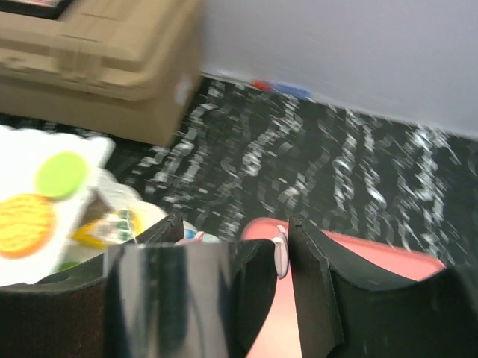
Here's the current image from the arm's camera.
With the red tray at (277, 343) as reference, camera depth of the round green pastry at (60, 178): closer.
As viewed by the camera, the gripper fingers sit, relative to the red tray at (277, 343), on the left.
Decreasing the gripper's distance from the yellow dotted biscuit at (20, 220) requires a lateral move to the left.
